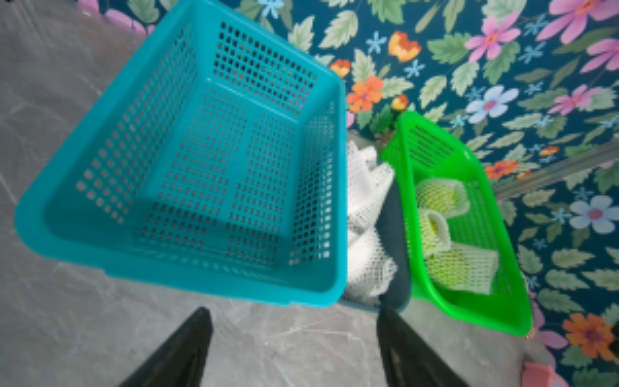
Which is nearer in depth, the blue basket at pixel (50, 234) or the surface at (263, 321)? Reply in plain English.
Looks like the blue basket at pixel (50, 234).

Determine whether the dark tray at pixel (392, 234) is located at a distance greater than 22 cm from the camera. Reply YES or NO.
YES

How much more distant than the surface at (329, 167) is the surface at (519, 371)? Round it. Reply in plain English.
It's 14 cm deeper.

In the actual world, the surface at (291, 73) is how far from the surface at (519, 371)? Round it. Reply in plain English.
About 71 cm apart.

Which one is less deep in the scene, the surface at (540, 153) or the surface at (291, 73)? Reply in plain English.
Looks like the surface at (291, 73).

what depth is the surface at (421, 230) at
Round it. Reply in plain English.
35 cm from the camera.

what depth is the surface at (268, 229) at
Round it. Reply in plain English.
32 cm from the camera.

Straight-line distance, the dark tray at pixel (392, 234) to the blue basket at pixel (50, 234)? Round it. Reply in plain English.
Roughly 39 cm.

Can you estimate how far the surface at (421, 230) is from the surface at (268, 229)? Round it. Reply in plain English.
I get 24 cm.

